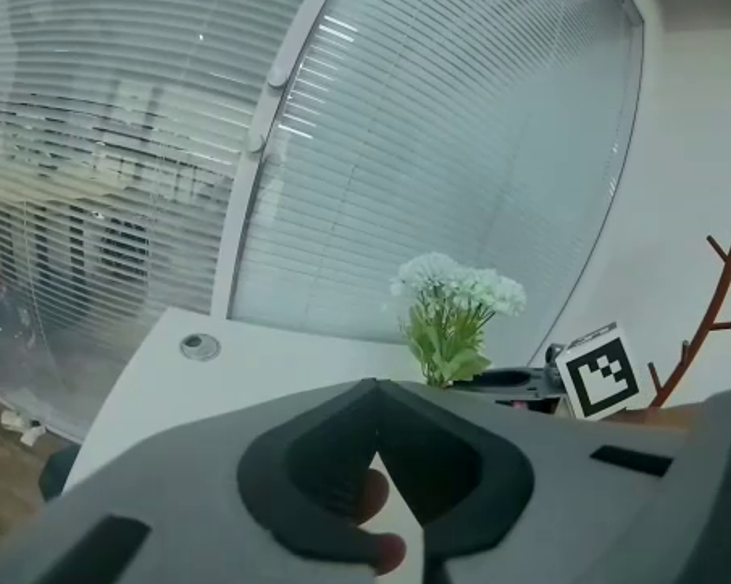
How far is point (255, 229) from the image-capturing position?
41.0cm

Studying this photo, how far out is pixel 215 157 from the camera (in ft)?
1.078

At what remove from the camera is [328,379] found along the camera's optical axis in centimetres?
43.1

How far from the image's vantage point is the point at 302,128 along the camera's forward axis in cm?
34.7

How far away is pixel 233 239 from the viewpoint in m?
0.390

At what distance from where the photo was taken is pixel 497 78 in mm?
366

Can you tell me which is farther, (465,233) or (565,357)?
(465,233)

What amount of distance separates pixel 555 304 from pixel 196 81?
1193 millimetres

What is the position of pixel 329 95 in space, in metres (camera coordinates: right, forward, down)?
(-0.064, 0.331, -0.328)

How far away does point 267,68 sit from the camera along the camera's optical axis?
0.279 m

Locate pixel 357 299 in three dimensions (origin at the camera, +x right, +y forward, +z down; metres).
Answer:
(-0.018, 0.535, 0.016)

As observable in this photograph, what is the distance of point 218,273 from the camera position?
41.1cm

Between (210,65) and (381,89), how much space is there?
29.6cm

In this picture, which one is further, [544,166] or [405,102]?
[544,166]

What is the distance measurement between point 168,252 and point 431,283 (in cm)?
45.5

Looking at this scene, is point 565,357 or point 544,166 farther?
point 544,166

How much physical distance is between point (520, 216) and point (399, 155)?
1.237ft

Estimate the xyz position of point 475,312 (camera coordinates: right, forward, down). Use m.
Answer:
(0.116, 0.246, 0.023)

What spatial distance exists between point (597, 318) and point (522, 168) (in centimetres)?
68.0

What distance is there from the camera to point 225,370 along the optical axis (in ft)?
1.181

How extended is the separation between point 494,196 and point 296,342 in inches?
21.77

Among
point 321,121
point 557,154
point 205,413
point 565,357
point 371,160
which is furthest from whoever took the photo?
point 557,154

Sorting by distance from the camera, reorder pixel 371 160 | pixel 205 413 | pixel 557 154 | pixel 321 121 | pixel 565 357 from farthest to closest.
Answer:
pixel 557 154
pixel 371 160
pixel 321 121
pixel 205 413
pixel 565 357
